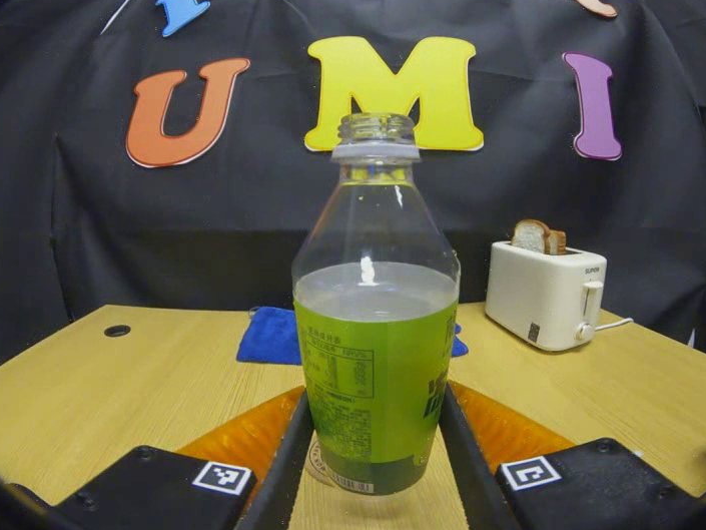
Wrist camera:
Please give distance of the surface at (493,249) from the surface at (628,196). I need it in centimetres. 41 centimetres
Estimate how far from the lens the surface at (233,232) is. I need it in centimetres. 54 centimetres
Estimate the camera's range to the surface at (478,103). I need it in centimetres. 49 centimetres
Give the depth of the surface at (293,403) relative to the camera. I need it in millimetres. 125 millimetres
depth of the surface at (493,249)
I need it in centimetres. 51 centimetres
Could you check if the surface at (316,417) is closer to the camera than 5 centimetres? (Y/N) N
